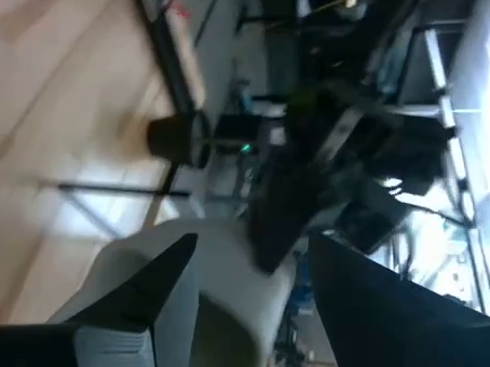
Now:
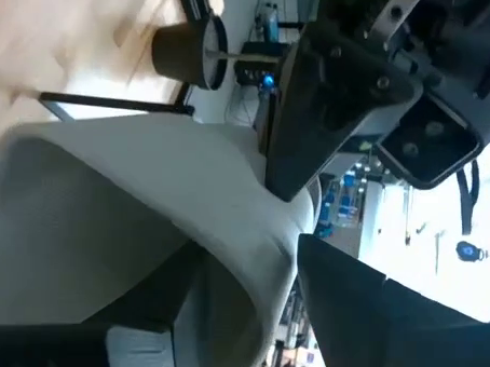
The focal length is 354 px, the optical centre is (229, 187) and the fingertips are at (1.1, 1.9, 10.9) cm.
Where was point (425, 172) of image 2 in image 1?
[365, 243]
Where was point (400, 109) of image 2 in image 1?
[337, 208]
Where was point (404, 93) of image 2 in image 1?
[336, 200]
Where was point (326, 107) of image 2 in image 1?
[292, 210]
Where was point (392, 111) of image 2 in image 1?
[332, 210]
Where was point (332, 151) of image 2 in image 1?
[298, 237]
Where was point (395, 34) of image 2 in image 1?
[331, 160]
